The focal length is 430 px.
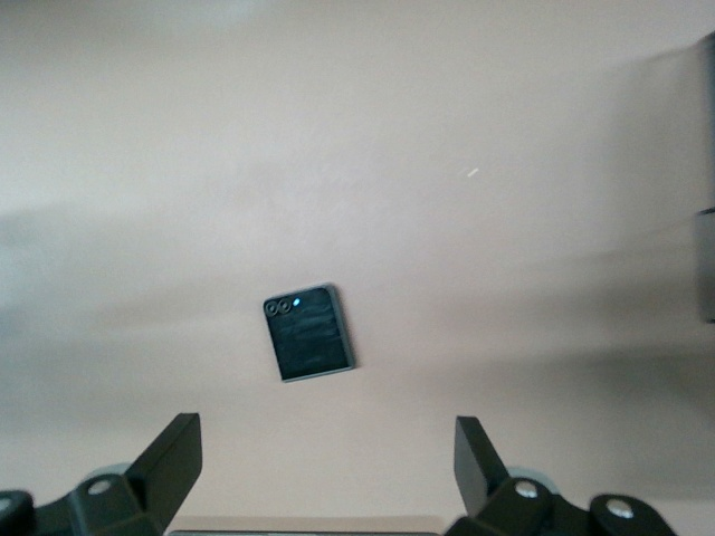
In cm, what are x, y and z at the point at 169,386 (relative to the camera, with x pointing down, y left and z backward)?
(12.6, 20.6, -46.3)

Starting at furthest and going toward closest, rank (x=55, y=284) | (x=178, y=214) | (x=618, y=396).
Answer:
(x=55, y=284), (x=178, y=214), (x=618, y=396)

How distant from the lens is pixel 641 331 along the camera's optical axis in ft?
1.190

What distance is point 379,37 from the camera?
0.388m

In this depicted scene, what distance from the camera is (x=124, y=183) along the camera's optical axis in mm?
456

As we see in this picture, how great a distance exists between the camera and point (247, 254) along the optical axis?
43.2 centimetres

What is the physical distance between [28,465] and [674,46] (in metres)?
0.781

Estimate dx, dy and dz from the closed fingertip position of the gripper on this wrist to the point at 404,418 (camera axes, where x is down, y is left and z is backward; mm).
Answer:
(82, -53, -249)

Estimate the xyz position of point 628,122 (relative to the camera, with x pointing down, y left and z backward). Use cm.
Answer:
(-12.1, -22.0, -35.1)

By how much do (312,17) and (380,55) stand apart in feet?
0.248

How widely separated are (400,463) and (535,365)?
159 millimetres

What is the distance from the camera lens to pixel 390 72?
0.389 meters

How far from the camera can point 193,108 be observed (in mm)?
432

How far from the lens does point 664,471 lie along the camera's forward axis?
1.208ft

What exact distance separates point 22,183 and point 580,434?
0.633 metres

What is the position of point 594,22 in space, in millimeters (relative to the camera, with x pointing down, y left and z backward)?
(-203, -192, -351)

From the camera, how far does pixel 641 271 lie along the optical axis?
1.178ft

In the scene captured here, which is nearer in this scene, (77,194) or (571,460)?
(571,460)

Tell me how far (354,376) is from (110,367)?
0.279 m

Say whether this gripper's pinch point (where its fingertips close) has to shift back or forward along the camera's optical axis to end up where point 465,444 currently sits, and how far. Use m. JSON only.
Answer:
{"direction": "back", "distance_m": 0.031}

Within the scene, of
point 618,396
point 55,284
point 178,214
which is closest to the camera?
point 618,396

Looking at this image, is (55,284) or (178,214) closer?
(178,214)

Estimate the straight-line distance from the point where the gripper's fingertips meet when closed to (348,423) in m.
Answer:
0.277

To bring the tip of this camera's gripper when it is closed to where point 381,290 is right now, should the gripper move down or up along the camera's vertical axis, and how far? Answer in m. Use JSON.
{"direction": "up", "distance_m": 0.040}

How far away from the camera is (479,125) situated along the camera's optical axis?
14.83 inches

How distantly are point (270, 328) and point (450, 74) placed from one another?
0.950 feet
